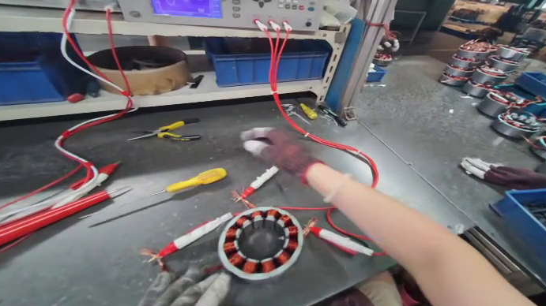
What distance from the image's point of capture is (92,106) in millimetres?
644

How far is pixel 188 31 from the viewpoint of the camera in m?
0.499

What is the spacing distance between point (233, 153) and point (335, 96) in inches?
15.12

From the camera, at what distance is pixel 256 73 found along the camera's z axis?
0.677 m

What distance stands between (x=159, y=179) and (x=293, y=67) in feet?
1.641

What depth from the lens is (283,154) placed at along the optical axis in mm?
399

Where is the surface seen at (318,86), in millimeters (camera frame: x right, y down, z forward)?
(141, -277, 736)

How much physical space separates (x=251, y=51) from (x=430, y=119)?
66.9cm

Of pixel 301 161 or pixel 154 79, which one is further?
pixel 154 79

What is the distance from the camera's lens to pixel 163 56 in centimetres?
69.8

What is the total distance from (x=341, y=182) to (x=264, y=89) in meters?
0.407

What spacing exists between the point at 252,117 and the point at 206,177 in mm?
272

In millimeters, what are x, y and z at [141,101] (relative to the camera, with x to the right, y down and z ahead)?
(-316, -170, 644)

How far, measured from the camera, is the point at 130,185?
1.859 feet

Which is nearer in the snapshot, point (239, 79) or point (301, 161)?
point (301, 161)

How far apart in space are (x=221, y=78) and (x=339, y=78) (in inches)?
13.38

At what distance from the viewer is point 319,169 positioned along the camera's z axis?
1.261 ft

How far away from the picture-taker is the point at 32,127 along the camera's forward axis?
2.243 feet

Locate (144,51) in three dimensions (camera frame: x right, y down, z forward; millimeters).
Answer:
(-345, -364, 672)

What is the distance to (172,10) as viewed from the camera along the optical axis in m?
0.458
